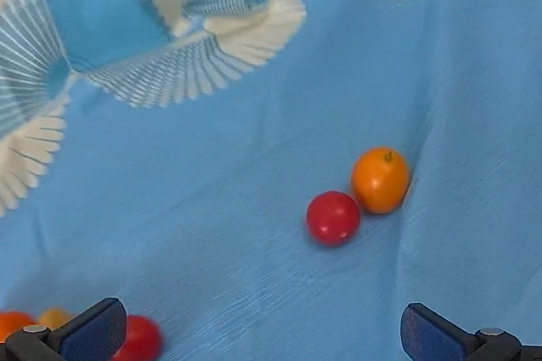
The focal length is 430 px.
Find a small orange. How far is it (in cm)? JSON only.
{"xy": [381, 175], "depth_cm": 22.2}
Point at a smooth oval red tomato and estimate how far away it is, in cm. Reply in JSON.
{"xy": [333, 214], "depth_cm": 22.3}
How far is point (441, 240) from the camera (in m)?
0.205
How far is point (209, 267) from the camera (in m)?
0.242
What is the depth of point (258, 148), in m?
0.301
